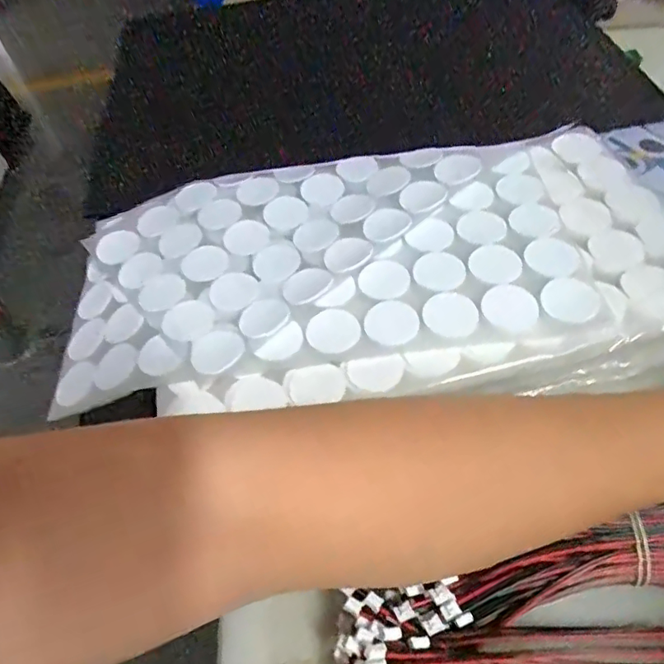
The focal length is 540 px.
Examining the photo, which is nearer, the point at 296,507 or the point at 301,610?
the point at 296,507

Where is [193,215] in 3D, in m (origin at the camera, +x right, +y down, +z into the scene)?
(-0.090, -0.076, 0.349)

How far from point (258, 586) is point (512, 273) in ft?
0.652

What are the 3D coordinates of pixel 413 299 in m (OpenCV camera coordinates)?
(0.044, -0.017, 0.287)

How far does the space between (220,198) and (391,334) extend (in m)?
0.154

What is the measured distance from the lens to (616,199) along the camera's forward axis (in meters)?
0.318

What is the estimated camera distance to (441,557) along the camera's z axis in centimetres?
19.9

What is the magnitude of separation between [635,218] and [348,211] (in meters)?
0.165

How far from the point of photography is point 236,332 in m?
0.287

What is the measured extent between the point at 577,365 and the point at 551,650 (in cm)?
12.8

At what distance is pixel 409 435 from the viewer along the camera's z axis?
201 millimetres

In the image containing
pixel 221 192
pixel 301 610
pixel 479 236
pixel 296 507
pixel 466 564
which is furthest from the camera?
pixel 221 192

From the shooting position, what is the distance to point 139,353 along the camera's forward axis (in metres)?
0.291

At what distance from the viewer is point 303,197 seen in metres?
0.339

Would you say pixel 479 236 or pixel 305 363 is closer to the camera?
pixel 305 363

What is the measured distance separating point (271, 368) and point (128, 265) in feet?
0.420

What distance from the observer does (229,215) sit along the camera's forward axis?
340mm

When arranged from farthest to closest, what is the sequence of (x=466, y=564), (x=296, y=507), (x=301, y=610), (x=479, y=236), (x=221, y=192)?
1. (x=221, y=192)
2. (x=479, y=236)
3. (x=301, y=610)
4. (x=466, y=564)
5. (x=296, y=507)

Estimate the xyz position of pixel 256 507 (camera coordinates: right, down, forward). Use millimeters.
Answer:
(-25, 59, 180)

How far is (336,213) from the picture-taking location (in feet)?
1.074

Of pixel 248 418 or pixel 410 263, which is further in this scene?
pixel 410 263

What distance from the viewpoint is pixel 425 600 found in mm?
217

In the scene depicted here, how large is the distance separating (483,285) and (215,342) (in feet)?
0.476
